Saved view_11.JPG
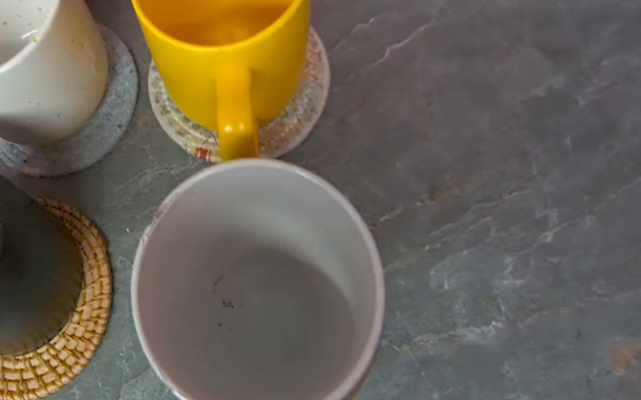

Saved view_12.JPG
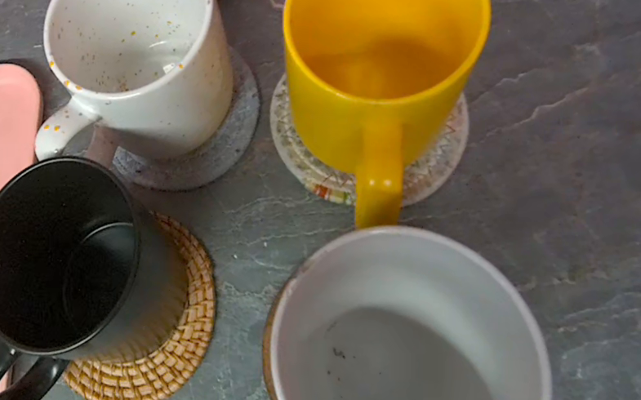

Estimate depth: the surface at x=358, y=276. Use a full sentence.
The distance between the camera and the surface at x=358, y=276 comes out to 9.7 inches.
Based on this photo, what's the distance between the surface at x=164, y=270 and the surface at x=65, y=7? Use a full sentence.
Measured in 3D, the distance from the surface at x=164, y=270 to the surface at x=65, y=7 is 5.5 inches.
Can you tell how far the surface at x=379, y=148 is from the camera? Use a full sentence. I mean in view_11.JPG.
The distance between the camera and the surface at x=379, y=148 comes out to 12.8 inches.
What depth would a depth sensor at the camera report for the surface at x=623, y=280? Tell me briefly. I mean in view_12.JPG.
The depth of the surface at x=623, y=280 is 12.8 inches.
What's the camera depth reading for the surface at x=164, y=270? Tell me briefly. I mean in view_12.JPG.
The depth of the surface at x=164, y=270 is 10.3 inches.
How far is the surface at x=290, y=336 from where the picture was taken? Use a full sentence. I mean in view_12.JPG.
Looking through the camera, the surface at x=290, y=336 is about 8.4 inches away.
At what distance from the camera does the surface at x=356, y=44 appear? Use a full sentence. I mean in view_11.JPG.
The surface at x=356, y=44 lies at roughly 13.5 inches from the camera.
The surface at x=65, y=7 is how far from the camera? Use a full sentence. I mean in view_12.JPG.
The estimated depth of the surface at x=65, y=7 from the camera is 10.4 inches.
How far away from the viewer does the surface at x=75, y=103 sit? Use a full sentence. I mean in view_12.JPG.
The camera sees the surface at x=75, y=103 at a depth of 10.0 inches.
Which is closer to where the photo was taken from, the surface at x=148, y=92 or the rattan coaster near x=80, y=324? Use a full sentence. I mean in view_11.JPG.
For the surface at x=148, y=92 versus the rattan coaster near x=80, y=324, closer to the camera is the rattan coaster near x=80, y=324.
